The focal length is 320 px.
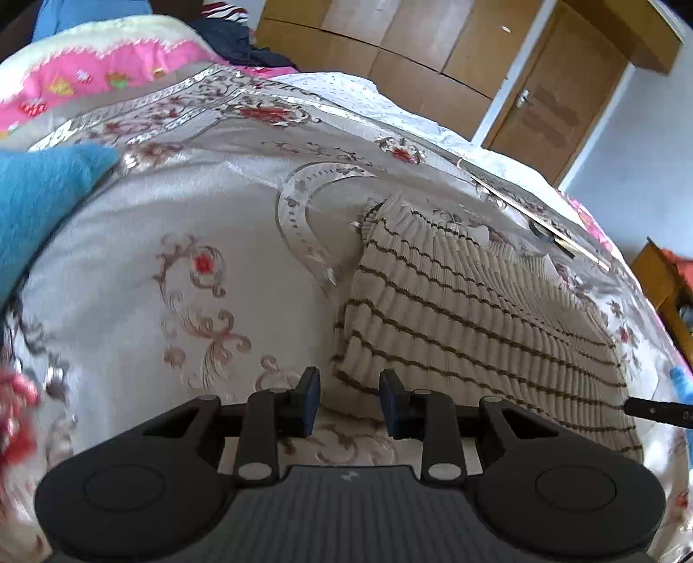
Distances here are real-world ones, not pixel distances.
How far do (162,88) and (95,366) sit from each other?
589 millimetres

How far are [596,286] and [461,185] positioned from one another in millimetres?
339

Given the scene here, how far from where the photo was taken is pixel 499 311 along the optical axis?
0.808 feet

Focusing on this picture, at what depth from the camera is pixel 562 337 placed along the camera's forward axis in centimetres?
27.3

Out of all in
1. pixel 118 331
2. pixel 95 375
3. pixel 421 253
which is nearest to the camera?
pixel 95 375

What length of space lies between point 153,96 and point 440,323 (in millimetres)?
596

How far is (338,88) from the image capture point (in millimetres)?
833

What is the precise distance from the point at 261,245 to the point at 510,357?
211mm

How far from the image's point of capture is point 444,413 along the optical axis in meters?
0.087

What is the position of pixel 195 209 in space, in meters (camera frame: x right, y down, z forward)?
(-0.125, -0.076, 0.234)

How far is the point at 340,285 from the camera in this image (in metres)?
0.243

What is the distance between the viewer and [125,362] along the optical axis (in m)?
0.135

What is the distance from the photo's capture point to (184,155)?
27.6 centimetres

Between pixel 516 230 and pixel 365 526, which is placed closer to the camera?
pixel 365 526

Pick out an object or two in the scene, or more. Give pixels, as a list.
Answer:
- blue cloth (39, 208)
- pink quilt (108, 74)

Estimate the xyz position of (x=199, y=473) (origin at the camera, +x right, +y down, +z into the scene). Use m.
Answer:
(-0.031, 0.035, 0.055)

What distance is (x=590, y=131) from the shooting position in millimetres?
2078

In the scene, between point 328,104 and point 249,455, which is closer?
point 249,455
